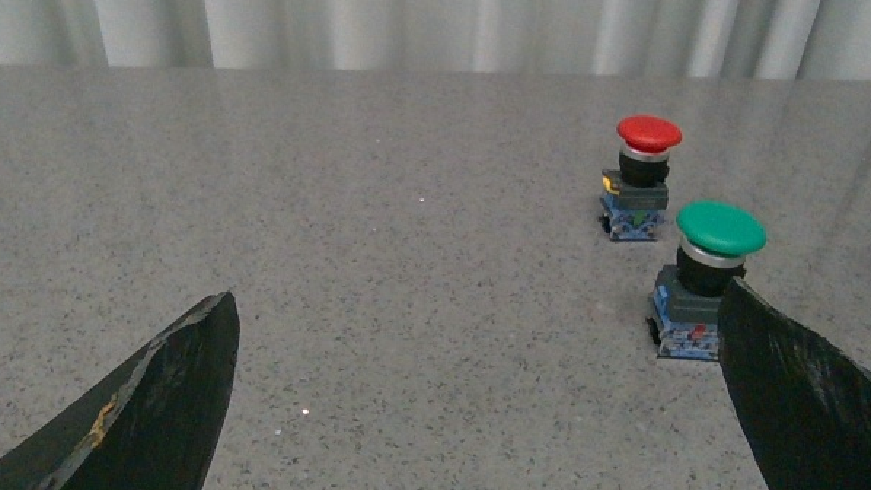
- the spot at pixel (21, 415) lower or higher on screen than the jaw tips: lower
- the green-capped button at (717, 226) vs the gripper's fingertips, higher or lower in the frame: higher
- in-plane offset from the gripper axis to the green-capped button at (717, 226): right 12.9 centimetres; down 7.9 centimetres
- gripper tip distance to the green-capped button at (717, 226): 20.7 centimetres
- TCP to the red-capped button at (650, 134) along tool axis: 23.7 centimetres
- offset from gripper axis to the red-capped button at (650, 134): right 13.2 centimetres; down 7.9 centimetres
